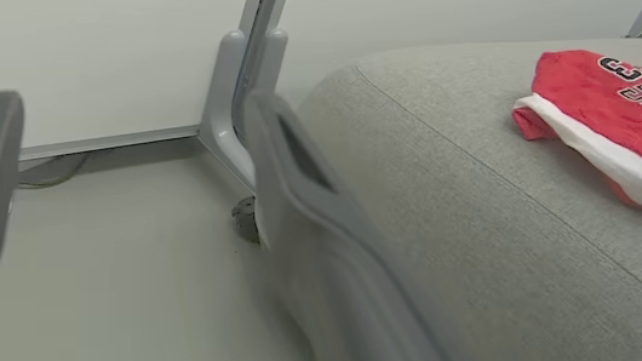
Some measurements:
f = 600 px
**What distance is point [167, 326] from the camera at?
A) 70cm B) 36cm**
A

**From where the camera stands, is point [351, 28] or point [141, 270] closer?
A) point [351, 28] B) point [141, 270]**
B

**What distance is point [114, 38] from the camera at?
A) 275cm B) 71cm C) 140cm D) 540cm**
B

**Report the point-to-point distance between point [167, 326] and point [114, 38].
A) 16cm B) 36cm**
B

